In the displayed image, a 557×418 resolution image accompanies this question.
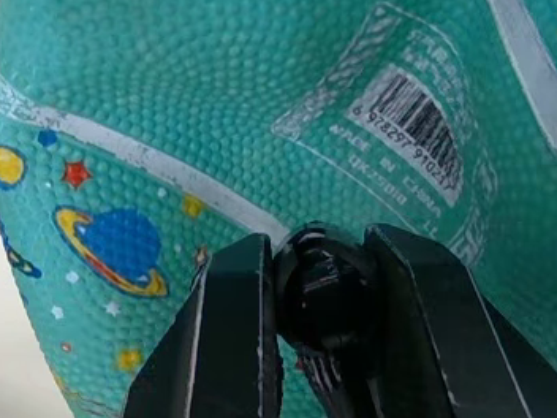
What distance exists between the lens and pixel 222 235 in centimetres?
12.0

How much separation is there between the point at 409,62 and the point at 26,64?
0.07m

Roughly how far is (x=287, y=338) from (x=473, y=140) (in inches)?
2.00

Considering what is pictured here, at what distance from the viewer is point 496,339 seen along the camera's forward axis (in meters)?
0.07

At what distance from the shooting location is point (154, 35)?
10.9 cm

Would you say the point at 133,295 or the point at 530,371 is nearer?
the point at 530,371

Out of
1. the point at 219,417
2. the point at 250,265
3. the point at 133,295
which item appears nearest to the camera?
the point at 219,417

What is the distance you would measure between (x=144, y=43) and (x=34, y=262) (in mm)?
48

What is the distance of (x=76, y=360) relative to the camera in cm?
12.4

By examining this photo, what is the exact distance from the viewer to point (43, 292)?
0.12 meters

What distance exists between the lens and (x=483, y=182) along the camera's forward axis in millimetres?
112

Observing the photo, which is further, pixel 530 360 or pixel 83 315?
pixel 83 315

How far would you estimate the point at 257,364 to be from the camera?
69 millimetres

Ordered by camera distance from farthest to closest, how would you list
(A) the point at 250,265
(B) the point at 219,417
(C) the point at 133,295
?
(C) the point at 133,295 → (A) the point at 250,265 → (B) the point at 219,417

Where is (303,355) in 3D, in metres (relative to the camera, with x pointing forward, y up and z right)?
(0.094, -0.022, 0.004)

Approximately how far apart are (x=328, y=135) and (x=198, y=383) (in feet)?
0.22

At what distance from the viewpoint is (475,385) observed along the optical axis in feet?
0.21

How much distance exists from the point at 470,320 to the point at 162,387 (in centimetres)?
3.6

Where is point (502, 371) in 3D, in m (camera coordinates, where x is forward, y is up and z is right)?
(0.067, -0.017, 0.024)

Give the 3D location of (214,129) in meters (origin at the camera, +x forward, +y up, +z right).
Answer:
(0.118, 0.015, -0.012)

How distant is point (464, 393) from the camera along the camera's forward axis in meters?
0.06

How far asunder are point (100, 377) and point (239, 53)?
6.9 centimetres
